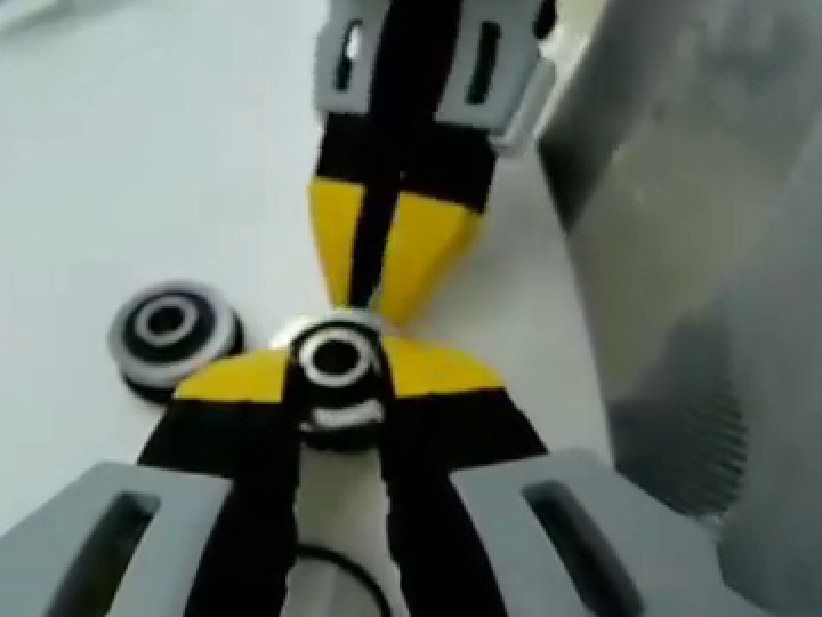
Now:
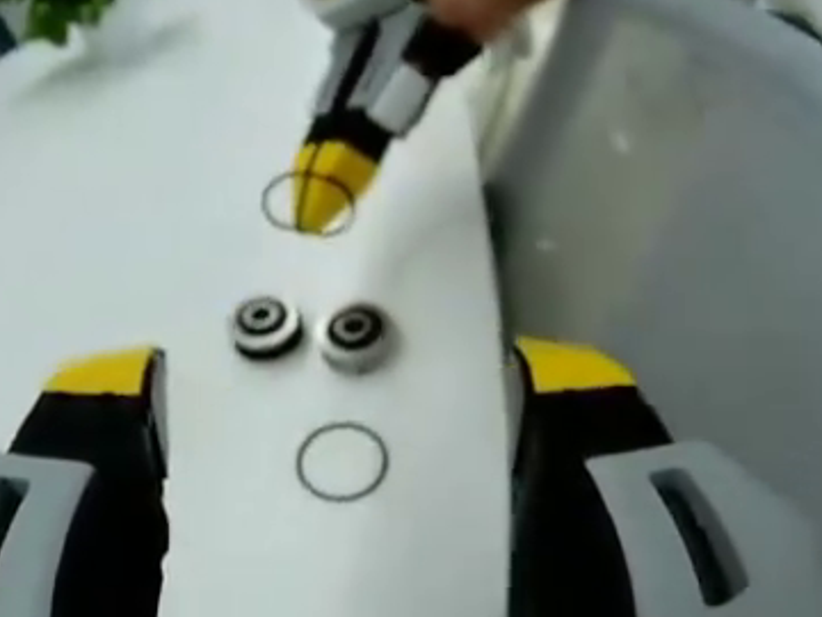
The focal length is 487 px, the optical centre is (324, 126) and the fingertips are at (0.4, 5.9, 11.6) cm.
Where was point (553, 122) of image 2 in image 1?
[640, 53]
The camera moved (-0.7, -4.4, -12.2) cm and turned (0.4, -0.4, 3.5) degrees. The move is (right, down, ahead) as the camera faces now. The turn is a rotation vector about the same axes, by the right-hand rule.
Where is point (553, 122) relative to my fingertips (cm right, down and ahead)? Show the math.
Same point in image 1: (640, 53)
Lens distortion: too large to triangulate
Estimated depth ~ 30.8 cm
Right of the camera ~ 15.7 cm
Down from the camera ~ -0.3 cm
Offset = (right, down, depth) - fingertips = (15.7, -0.3, 30.8) - (0.4, 5.9, 11.6) = (15.3, -6.2, 19.2) cm
Is that point where the fingertips would close? no
